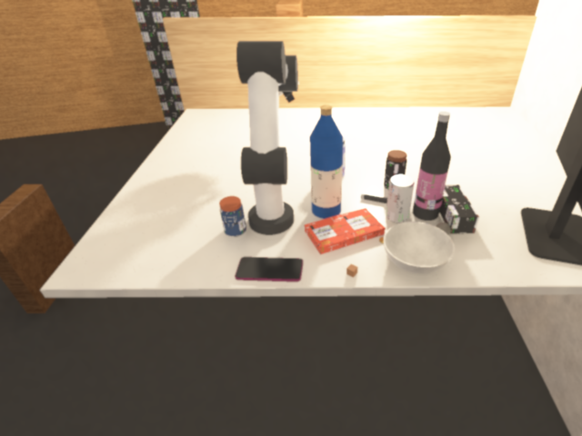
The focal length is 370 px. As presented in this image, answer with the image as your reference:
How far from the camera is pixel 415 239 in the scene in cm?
93.7

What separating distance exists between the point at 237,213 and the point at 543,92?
1324mm

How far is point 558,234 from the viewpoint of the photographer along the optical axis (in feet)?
2.97

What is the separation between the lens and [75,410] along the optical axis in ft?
4.94

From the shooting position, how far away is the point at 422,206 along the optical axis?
1.00 metres

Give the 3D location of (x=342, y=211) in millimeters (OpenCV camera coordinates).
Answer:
(153, -20, 1086)

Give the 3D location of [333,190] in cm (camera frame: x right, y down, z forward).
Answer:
(11.7, -7.6, 100.5)

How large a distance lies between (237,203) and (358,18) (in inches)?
41.05

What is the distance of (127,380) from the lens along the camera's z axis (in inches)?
62.45

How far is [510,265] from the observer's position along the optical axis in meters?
0.86

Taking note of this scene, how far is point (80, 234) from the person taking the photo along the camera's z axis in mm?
2400

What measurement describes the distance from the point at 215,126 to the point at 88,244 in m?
0.79

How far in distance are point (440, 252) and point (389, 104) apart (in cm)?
104.1

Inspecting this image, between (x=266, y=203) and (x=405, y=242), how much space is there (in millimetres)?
373

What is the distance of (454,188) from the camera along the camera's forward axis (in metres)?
1.05

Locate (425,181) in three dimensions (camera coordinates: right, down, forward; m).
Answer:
(0.357, -0.098, 0.960)

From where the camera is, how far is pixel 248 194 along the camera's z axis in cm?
118.6
